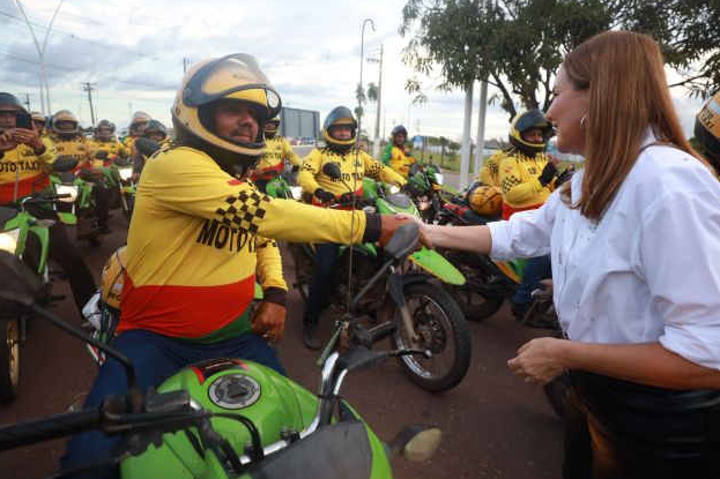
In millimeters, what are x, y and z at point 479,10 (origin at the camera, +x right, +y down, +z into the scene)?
(2515, -4833, 9219)

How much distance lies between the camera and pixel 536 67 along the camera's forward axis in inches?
336

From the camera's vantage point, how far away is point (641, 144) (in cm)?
113

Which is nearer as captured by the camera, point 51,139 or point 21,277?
point 21,277

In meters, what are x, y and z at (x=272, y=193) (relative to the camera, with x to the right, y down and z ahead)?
(-1.29, -0.69, 6.60)

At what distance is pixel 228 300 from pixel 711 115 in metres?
2.70

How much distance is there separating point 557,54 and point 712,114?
269 inches

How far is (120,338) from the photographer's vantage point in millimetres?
1917

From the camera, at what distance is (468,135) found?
41.4ft

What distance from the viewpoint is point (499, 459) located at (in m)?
2.68

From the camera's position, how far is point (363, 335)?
53.0 inches

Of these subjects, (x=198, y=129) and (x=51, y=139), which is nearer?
(x=198, y=129)

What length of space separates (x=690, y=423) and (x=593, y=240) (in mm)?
525

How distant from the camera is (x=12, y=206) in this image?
3937 millimetres

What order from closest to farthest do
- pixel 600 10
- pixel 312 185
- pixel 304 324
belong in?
pixel 304 324 < pixel 312 185 < pixel 600 10

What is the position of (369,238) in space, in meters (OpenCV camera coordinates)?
(0.04, -0.01, 1.75)

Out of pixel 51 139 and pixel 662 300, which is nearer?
pixel 662 300

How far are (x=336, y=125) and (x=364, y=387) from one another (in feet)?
10.1

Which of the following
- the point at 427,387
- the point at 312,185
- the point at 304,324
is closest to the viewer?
the point at 427,387

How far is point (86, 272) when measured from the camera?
4141mm

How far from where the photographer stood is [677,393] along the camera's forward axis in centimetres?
116

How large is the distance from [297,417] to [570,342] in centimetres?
80

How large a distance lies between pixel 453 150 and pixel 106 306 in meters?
47.9
